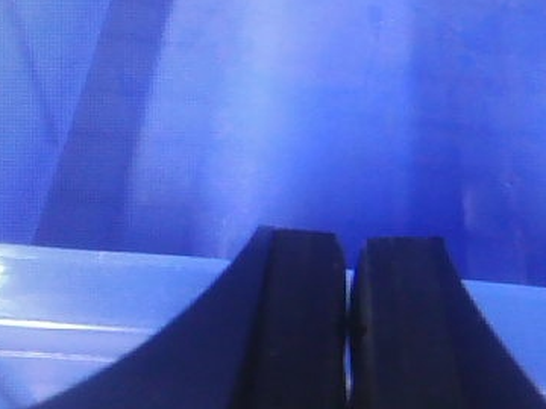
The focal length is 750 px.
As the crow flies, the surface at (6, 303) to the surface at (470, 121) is 28.9 cm.
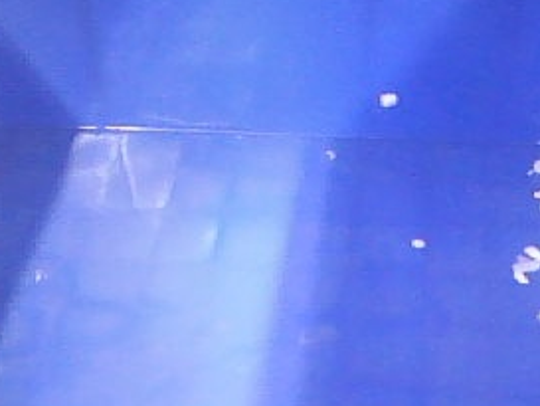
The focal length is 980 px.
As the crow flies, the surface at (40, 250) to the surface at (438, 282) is 18.6 cm.
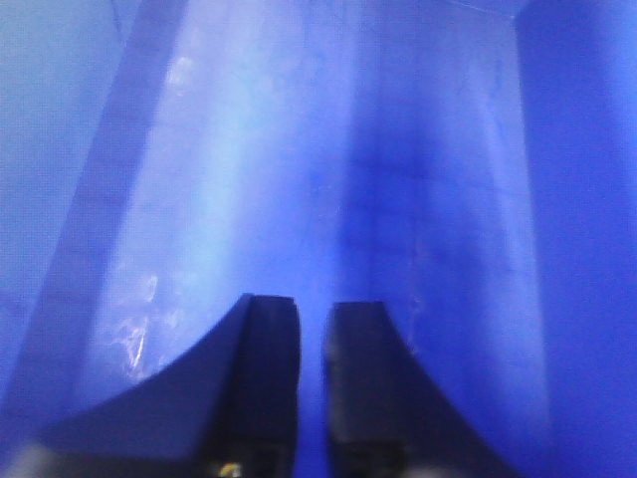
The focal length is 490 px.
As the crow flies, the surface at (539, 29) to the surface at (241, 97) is 25.1 cm.
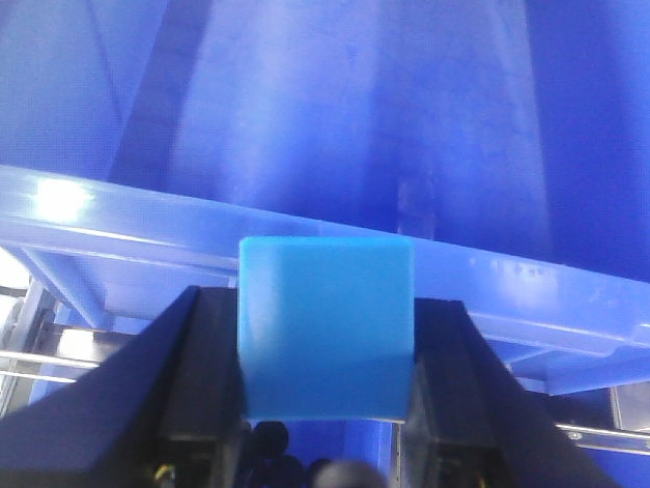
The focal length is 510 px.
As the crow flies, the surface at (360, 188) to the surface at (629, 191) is 16.5 cm.
